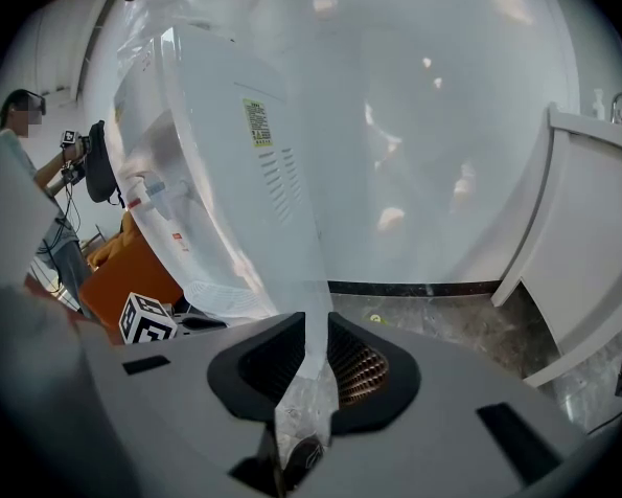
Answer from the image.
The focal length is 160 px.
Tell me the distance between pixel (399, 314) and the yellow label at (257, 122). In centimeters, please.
78.0
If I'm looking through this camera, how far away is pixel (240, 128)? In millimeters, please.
150
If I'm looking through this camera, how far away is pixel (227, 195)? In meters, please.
0.149
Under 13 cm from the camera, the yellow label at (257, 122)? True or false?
False
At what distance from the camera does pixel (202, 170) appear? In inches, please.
4.8
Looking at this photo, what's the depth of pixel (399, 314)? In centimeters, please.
60.7
